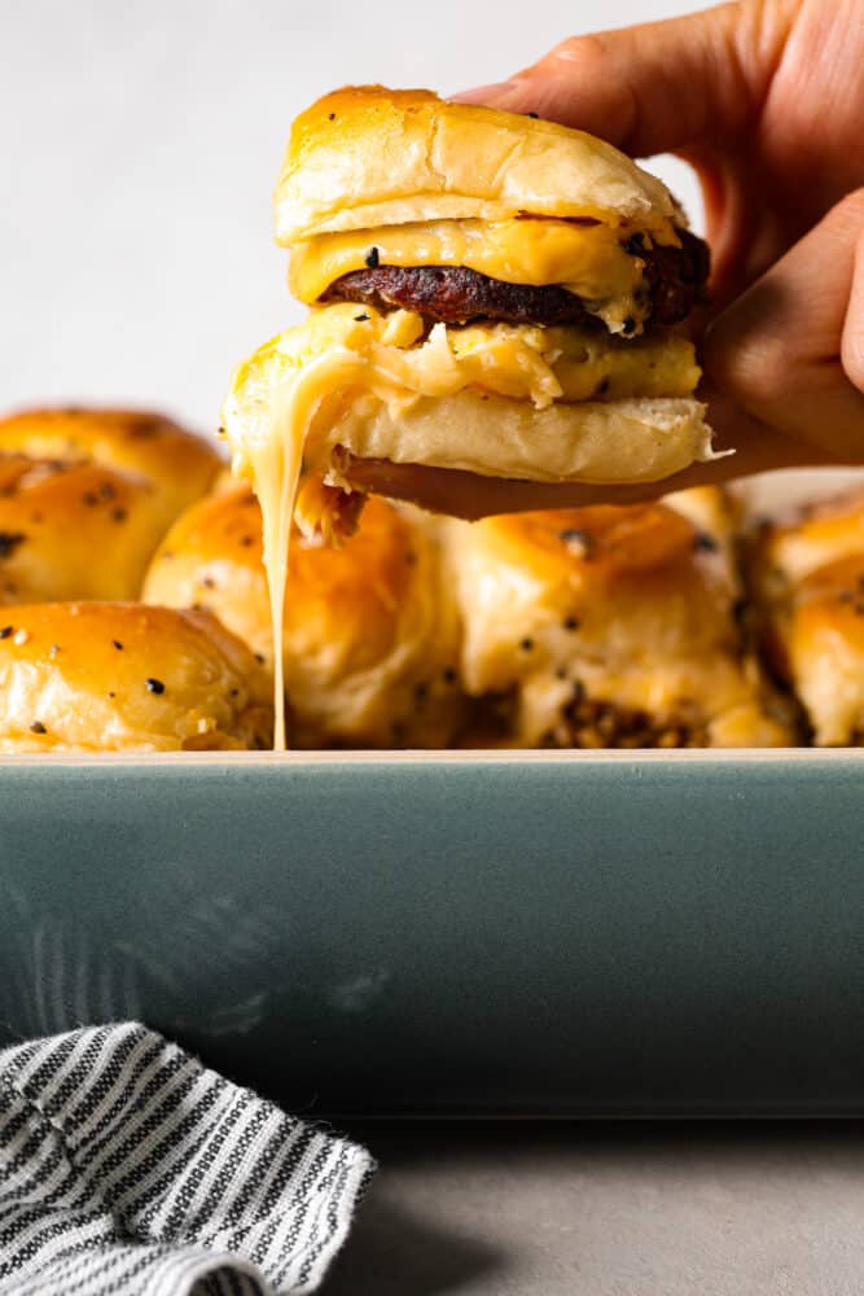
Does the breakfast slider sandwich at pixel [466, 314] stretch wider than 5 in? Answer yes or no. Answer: No.
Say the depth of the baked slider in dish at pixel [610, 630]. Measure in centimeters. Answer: Somewhere near 45.2 cm.
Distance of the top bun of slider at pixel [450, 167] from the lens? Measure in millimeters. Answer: About 344 mm from the camera.
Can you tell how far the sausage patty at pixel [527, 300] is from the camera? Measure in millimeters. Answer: The sausage patty at pixel [527, 300] sits about 344 mm away.
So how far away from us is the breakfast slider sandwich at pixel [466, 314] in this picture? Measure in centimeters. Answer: Approximately 34.4 cm.
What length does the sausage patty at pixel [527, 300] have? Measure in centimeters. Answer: I'd say 5.2 cm.
